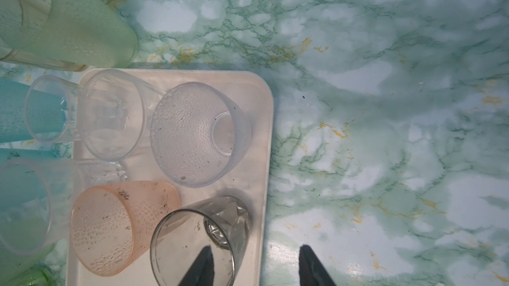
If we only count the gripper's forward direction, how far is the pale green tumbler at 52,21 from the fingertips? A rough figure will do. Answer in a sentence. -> The remaining forward travel before the fingers are even with the pale green tumbler at 52,21 is 14 cm.
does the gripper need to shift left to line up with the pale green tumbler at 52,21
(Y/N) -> Y
